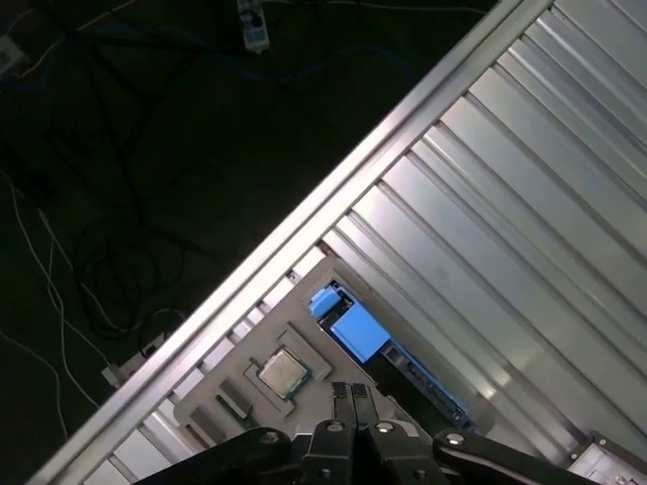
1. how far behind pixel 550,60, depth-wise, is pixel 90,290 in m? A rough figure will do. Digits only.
0.8
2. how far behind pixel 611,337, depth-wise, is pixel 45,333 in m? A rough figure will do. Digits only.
0.9
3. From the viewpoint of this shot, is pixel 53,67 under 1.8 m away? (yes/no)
yes
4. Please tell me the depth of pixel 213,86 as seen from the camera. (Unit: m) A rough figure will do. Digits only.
1.2
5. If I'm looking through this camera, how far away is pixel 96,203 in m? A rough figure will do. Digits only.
1.2
